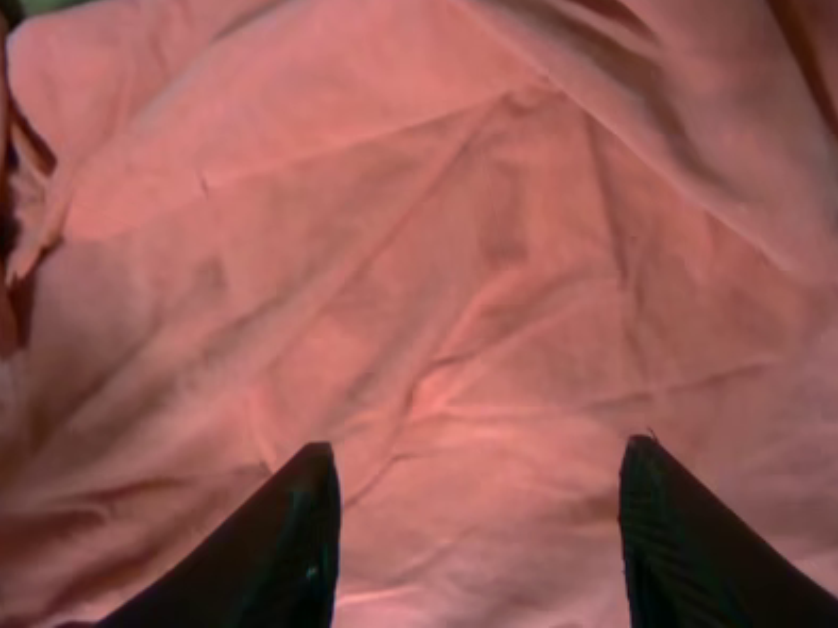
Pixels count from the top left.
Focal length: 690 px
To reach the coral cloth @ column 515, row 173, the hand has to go right.
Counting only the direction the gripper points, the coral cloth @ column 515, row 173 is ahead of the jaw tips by 171 millimetres.
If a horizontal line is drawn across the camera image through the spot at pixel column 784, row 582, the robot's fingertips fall above it.
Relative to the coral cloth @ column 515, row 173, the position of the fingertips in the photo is lower.
